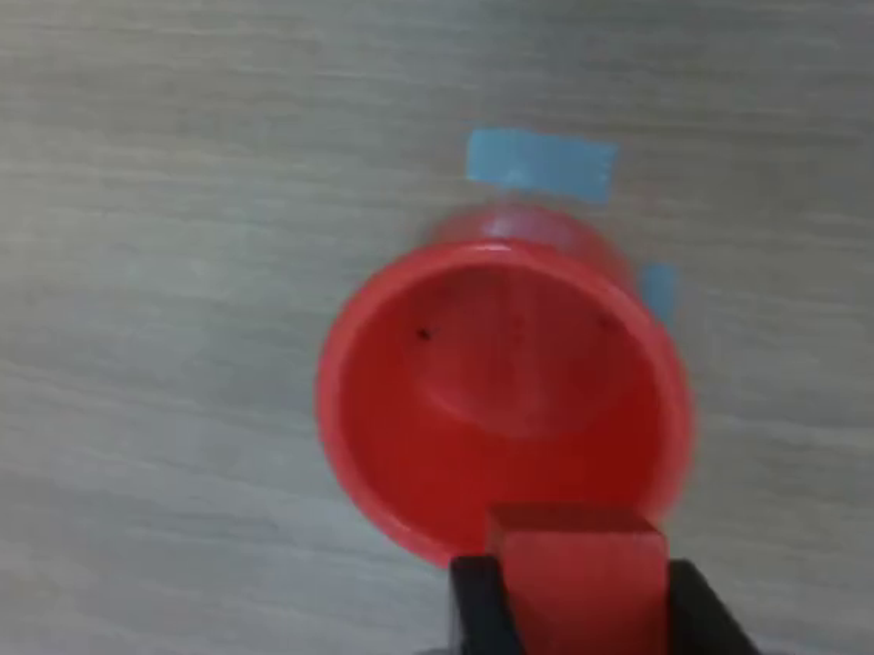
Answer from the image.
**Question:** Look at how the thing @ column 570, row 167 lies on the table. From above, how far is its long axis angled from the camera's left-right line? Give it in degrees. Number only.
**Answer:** 9

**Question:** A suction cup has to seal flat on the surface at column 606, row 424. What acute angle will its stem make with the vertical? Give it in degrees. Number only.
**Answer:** 82

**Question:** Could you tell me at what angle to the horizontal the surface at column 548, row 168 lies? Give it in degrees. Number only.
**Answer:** 0

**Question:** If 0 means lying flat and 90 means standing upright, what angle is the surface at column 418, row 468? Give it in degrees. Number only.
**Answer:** 89

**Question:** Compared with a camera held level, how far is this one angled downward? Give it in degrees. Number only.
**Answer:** 67

